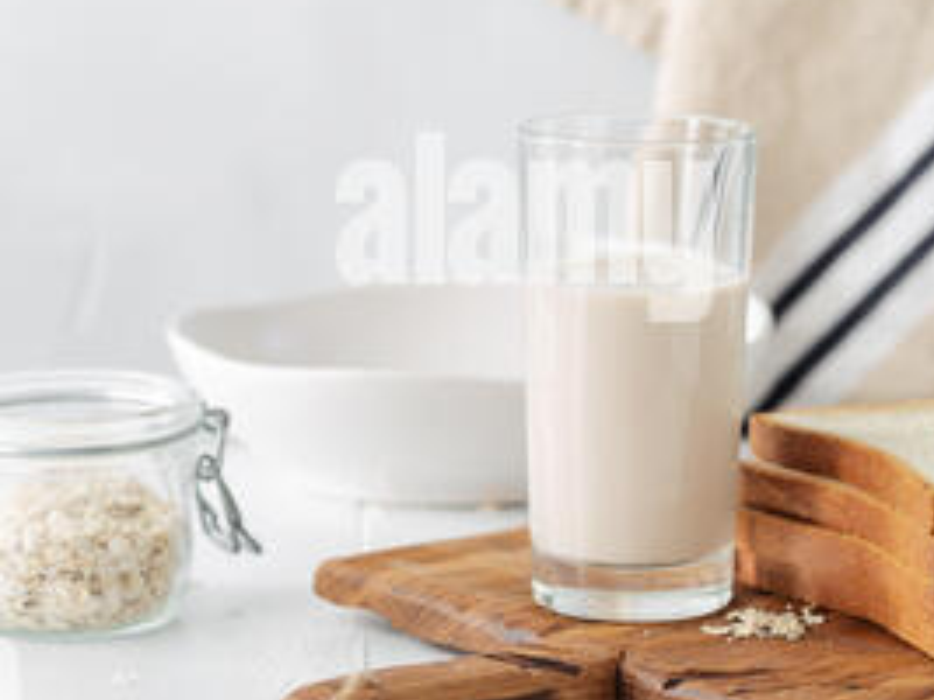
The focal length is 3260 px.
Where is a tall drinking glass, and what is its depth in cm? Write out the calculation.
Position in the image: (634, 362)
Edge pixels: (631, 621), (638, 124)
Size in pixels = sqrt((638 - 631)^2 + (621 - 124)^2) = 497 px
Physical size ≈ 14.2 cm
Depth = focal length * physical size / size in pixels = 3260 * 14.2 / 497 = 93.1 cm
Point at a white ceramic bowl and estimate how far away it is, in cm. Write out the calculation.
Position in the image: (379, 386)
Edge pixels: (183, 372), (757, 344)
Size in pixels = sqrt((757 - 183)^2 + (372 - 344)^2) = 575 px
Physical size ≈ 18.9 cm
Depth = focal length * physical size / size in pixels = 3260 * 18.9 / 575 = 107.2 cm
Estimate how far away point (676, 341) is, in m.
0.922
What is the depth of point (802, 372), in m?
1.225
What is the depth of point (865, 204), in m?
1.209
